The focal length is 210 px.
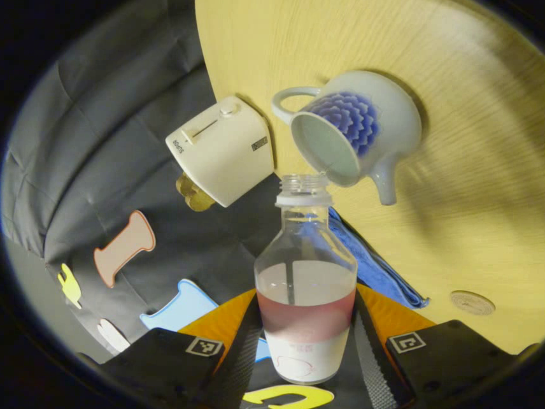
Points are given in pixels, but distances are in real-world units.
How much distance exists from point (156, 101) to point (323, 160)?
17.40 inches

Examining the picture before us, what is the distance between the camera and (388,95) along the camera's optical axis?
0.090m

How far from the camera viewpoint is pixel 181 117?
1.291 feet

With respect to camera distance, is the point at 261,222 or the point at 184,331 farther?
the point at 261,222

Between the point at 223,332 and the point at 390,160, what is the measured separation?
0.147 metres

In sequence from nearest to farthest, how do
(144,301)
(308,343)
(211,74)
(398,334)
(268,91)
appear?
(398,334) < (308,343) < (268,91) < (211,74) < (144,301)

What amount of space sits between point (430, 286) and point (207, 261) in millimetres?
499

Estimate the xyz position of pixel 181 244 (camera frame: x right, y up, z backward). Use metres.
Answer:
(-0.241, -0.118, -0.486)

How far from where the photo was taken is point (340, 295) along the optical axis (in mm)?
94

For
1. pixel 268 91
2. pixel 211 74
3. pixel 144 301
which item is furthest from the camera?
pixel 144 301

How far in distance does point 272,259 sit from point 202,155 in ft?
0.787

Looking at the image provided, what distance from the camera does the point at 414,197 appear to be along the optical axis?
176 mm

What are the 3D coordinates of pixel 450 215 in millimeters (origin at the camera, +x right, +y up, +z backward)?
(173, -13, -143)

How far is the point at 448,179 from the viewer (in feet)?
0.400

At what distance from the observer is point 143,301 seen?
456 millimetres

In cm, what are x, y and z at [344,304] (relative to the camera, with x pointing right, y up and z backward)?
(3.9, -6.4, -9.6)

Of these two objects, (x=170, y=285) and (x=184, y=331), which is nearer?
(x=184, y=331)

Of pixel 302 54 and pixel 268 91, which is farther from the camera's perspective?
pixel 268 91

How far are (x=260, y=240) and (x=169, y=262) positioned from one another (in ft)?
0.858

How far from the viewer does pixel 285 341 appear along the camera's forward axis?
0.099m

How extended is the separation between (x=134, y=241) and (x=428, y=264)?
0.690 m

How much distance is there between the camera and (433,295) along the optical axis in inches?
10.20

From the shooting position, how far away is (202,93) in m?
0.398
